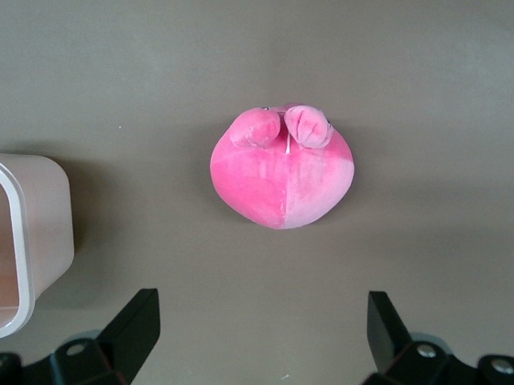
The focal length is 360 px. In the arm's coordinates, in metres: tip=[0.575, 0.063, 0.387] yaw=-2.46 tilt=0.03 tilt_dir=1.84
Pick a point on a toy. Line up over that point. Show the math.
Toy: at (282, 170)
Where the gripper would land: (282, 191)
Gap right in the image ≈ 0.001 m
Gap up in the image ≈ 0.025 m
Image right, in the arm's axes = (cos(yaw), sin(yaw)) = (cos(-2.46), sin(-2.46)) = (-0.777, -0.630)
Image up, in the arm's axes = (-sin(yaw), cos(yaw)) = (0.630, -0.777)
Move = gap right × image right + gap up × image up = 0.001 × (-0.777, -0.630) + 0.025 × (0.630, -0.777) = (0.015, -0.020) m
Goal = tip + move = (0.575, 0.063) + (0.015, -0.020) = (0.590, 0.043) m
Distance to move = √(0.015² + (-0.020)²) = 0.025 m
Lined up before moving (within 0.02 m)? 0.025 ≥ 0.02, so no
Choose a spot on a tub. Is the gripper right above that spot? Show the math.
Tub: at (32, 225)
Where the gripper would land: (282, 191)
Gap right in the image ≈ -0.309 m
Gap up in the image ≈ -0.043 m
Image right, in the arm's axes = (cos(yaw), sin(yaw)) = (cos(-2.46), sin(-2.46)) = (-0.777, -0.630)
Image up, in the arm's axes = (-sin(yaw), cos(yaw)) = (0.630, -0.777)
Move = gap right × image right + gap up × image up = -0.309 × (-0.777, -0.630) + (-0.043) × (0.630, -0.777) = (0.213, 0.228) m
Goal = tip + move = (0.575, 0.063) + (0.213, 0.228) = (0.788, 0.291) m
Distance to move = √(0.213² + 0.228²) = 0.312 m
Lined up (within 0.02 m)? 0.312 ≥ 0.02, so no
